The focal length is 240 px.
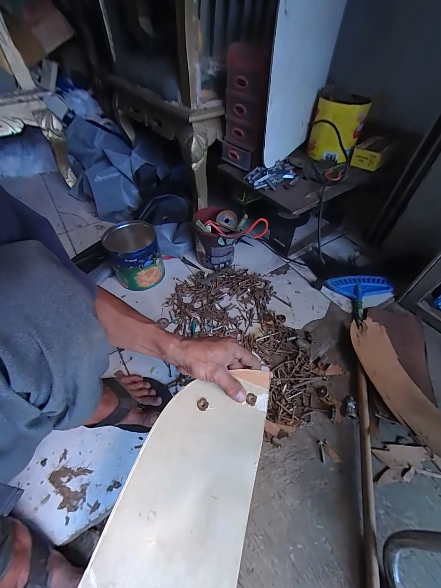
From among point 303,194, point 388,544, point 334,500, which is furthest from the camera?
point 303,194

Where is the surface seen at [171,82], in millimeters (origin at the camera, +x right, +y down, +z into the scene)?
(-136, -587, 677)

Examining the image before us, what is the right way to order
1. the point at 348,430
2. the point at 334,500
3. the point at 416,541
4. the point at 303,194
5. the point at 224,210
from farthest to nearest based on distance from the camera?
the point at 224,210, the point at 303,194, the point at 348,430, the point at 334,500, the point at 416,541

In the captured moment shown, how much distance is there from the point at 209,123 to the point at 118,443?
0.833 m

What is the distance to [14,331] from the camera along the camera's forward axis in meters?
0.185

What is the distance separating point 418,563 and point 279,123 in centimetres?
95.6

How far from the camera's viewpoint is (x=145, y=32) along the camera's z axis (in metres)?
0.671

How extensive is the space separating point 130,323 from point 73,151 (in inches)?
47.77

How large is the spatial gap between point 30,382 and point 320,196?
0.723 m

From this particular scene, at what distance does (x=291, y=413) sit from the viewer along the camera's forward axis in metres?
0.549

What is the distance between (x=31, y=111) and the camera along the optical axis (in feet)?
2.689

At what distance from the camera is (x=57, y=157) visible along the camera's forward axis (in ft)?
3.168

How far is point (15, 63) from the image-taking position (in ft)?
2.407

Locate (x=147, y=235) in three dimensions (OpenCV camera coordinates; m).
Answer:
(-0.221, -0.179, 0.740)

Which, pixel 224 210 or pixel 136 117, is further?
pixel 136 117

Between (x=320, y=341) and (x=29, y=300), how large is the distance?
642mm

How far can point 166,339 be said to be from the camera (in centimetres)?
35.8

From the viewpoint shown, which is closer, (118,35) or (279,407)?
(279,407)

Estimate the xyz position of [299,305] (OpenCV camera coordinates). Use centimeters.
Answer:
(23.8, 3.6, 73.1)

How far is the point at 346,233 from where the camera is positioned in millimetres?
954

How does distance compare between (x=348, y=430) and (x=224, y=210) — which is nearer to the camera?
(x=348, y=430)

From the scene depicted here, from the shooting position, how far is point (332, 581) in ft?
1.282

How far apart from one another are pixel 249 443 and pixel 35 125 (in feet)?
3.816
